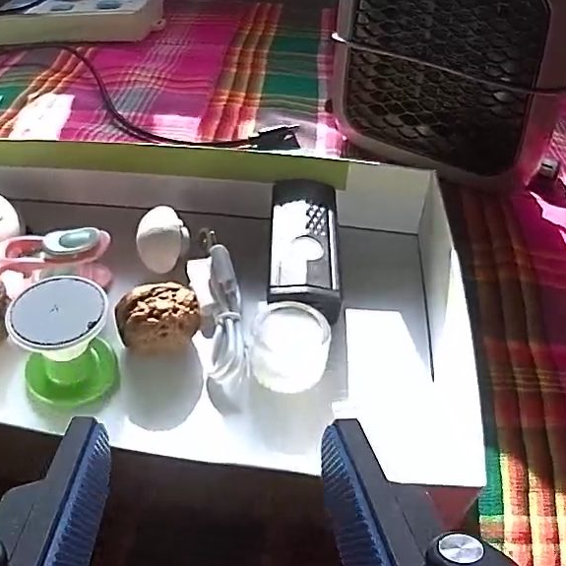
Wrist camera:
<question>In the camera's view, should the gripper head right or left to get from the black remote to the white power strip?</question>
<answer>left</answer>
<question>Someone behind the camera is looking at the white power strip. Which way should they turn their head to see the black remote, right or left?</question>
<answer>right</answer>
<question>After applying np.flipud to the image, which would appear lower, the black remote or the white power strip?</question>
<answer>the white power strip</answer>
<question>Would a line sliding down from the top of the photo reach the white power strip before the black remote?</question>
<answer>yes</answer>
